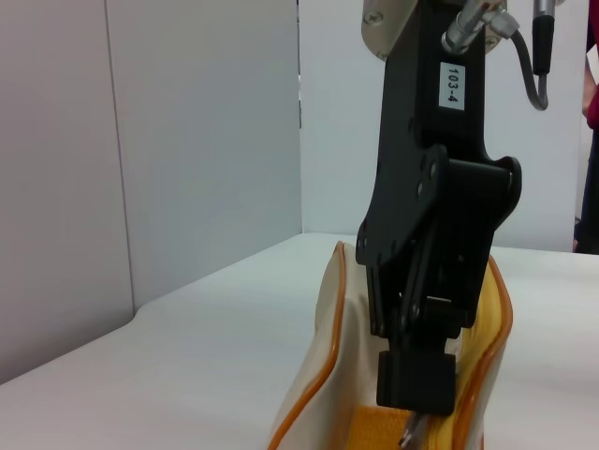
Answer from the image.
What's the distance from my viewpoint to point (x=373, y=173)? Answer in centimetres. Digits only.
88.5
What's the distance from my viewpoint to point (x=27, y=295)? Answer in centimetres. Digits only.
47.4
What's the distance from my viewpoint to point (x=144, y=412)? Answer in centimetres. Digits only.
38.9
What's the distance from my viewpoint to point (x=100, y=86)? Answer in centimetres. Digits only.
53.4
